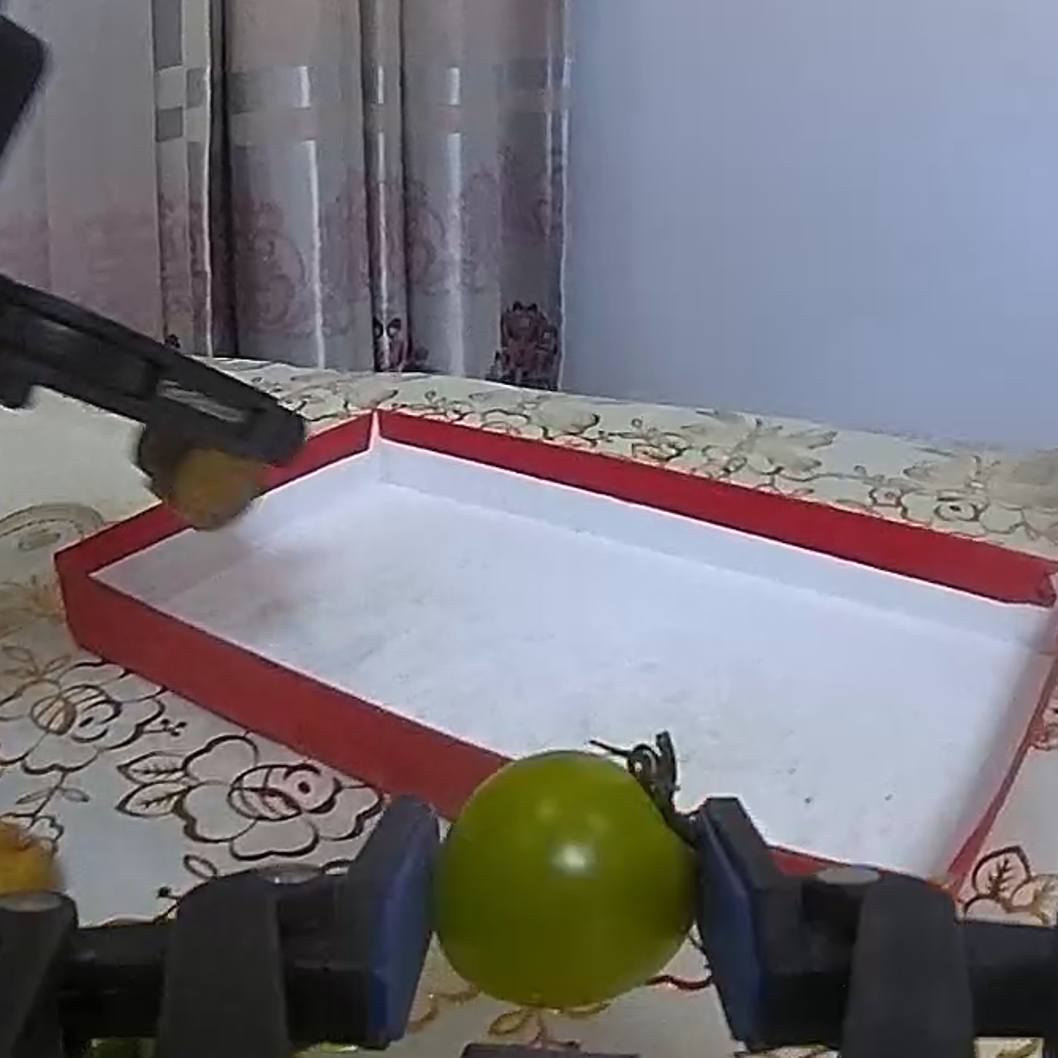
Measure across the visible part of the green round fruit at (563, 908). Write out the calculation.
Physical size ≈ 3.0 cm
Edges: (558, 1008), (571, 751)
Apparent size = √((571 - 558)² + (1008 - 751)²) = 257 px
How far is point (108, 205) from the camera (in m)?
0.942
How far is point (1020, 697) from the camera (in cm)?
36.3
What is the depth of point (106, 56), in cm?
90.0
